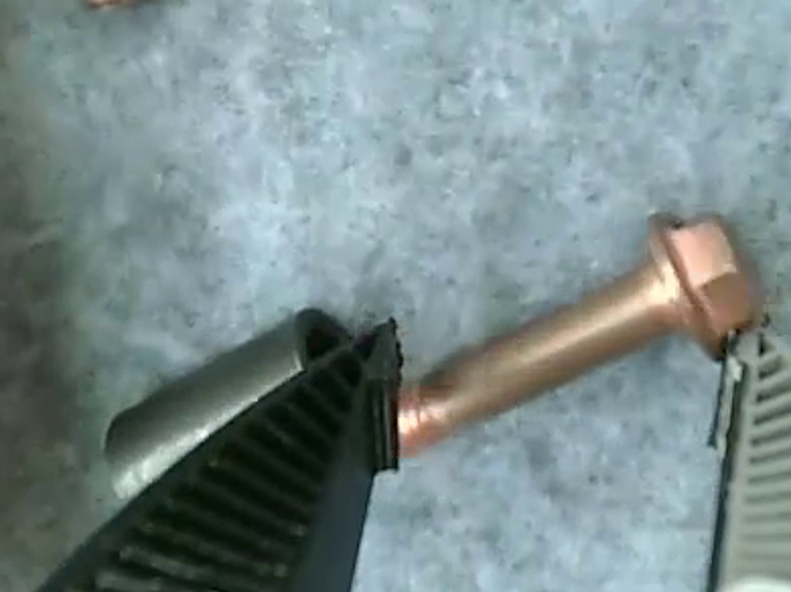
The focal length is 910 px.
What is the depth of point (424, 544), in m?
0.148
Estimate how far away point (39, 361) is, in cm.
14.0
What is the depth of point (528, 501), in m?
0.143
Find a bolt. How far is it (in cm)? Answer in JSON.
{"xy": [692, 288], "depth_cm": 11.5}
